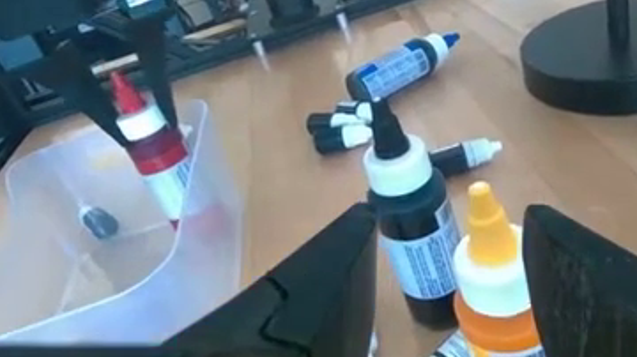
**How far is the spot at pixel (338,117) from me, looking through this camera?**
18.2 inches

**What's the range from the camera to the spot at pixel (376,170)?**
9.3 inches

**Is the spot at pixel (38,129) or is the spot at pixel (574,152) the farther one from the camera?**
The spot at pixel (38,129)

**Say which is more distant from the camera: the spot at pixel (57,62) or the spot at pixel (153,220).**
The spot at pixel (153,220)

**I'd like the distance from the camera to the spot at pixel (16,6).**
10.9 inches

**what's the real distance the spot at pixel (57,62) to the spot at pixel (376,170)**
8.1 inches

